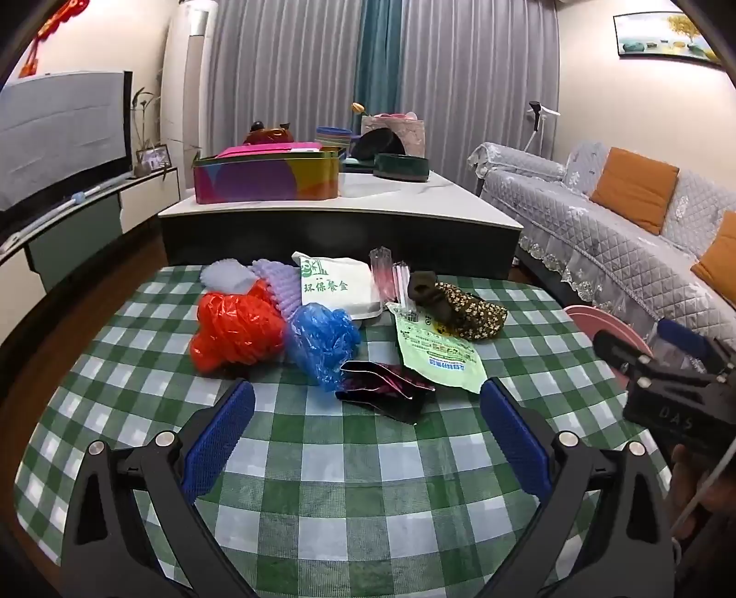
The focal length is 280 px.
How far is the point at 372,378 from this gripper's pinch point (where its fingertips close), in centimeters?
9.1

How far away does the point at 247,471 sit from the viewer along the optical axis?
0.547 feet

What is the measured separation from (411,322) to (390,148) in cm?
61.3

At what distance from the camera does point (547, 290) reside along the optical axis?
102.5cm

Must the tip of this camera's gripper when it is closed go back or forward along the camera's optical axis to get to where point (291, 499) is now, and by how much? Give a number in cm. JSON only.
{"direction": "forward", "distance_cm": 2.3}

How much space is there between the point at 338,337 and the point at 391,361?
0.059 m

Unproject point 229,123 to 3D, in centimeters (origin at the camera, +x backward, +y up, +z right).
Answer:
(-172.9, 140.1, -109.9)

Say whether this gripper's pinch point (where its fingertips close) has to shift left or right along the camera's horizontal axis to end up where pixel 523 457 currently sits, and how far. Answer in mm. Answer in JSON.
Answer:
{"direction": "right", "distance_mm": 48}

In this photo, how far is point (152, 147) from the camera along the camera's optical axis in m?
1.175

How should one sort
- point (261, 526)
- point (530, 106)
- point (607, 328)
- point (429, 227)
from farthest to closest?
point (530, 106) → point (607, 328) → point (429, 227) → point (261, 526)

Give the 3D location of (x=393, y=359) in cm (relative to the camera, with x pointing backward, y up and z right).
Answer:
(-28.0, -6.0, 2.5)

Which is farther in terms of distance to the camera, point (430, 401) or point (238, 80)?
point (238, 80)

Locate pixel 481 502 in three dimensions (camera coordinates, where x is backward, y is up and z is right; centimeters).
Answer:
(-15.5, -14.7, 8.2)

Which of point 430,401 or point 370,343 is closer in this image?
point 430,401

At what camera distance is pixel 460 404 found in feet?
0.772

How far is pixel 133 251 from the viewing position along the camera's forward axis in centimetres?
124.0

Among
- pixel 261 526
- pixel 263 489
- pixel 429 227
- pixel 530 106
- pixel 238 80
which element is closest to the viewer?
pixel 261 526

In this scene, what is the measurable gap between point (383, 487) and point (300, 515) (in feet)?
0.204

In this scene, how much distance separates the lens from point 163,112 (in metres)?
1.214

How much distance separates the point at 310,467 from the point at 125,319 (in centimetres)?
32.6

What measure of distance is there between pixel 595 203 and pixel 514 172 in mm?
589

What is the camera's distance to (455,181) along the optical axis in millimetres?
2101

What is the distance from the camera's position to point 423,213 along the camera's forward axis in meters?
0.382

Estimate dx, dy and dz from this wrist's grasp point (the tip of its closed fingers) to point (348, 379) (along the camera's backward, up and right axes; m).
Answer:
(-0.091, -0.029, -0.016)

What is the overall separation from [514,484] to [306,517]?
157 millimetres

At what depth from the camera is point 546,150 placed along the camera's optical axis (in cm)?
183.8
